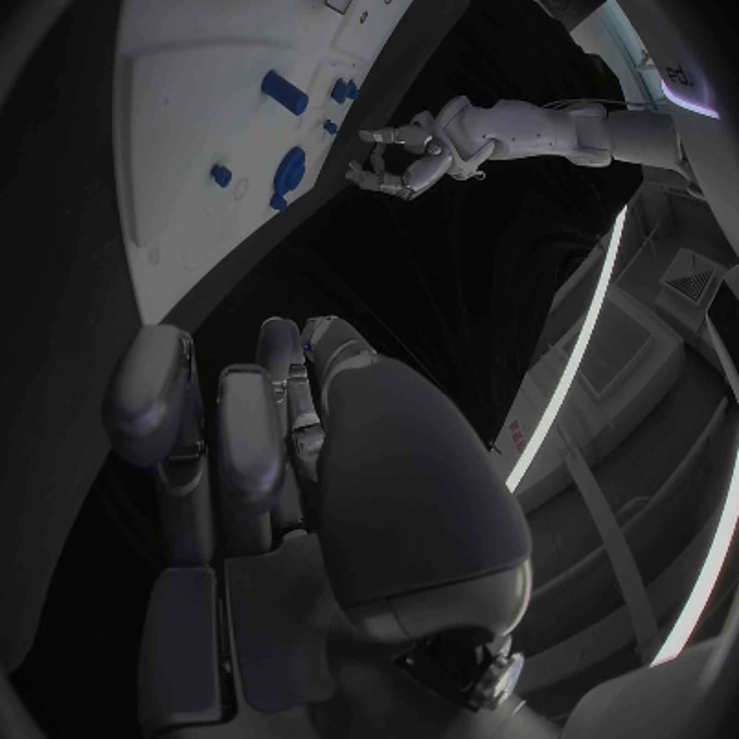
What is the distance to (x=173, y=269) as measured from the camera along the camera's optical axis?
0.606 ft

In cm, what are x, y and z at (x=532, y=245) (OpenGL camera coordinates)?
(82.4, 50.2, -105.3)

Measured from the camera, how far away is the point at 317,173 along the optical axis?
1.376 feet

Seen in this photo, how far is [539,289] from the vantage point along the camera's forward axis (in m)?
1.18

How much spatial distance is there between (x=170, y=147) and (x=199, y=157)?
33mm

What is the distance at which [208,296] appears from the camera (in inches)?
12.13

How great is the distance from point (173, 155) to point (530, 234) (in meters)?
1.37

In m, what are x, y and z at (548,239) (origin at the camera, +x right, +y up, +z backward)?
(0.970, 0.561, -1.083)

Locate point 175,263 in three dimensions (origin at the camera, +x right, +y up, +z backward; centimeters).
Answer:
(-18.1, 8.3, -18.2)

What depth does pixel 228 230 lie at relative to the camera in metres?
0.25

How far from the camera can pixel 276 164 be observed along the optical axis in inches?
10.07

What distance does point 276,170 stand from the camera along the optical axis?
0.27 m

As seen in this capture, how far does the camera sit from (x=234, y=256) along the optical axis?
31.7 centimetres

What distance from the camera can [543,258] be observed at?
1114 millimetres

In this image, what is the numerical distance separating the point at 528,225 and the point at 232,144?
4.245 ft
